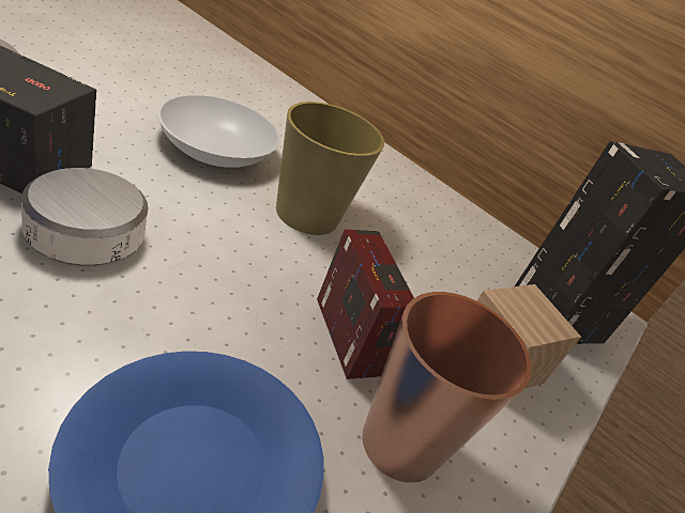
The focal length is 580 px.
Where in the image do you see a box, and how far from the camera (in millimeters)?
[4, 110], 439 millimeters

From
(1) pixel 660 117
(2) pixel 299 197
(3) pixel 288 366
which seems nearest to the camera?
(3) pixel 288 366

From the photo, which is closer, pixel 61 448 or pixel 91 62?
pixel 61 448

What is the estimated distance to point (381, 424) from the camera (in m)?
0.361

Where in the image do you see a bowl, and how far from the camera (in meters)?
(217, 129), 0.643 meters

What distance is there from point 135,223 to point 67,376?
0.412ft

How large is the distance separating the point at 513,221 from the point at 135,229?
1.797 ft

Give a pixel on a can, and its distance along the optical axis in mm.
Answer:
(84, 216), 429 mm

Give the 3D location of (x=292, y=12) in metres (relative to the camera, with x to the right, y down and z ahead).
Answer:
(-0.079, -0.395, 0.939)

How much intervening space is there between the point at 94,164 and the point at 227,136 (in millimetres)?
151

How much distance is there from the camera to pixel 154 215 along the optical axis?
1.670 ft

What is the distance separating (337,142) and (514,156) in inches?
12.71

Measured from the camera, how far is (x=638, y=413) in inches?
56.98

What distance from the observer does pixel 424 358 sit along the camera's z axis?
1.294 ft

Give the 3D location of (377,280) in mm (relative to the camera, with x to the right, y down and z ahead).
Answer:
(25, 17, 406)

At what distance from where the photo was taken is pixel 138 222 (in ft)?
1.465

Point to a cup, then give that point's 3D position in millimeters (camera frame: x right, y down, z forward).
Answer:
(321, 169), at (-17, -75, 501)

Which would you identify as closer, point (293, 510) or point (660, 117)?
point (293, 510)

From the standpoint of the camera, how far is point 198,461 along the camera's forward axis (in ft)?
1.132

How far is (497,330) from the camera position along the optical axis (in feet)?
1.200

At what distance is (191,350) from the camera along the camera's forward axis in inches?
16.16
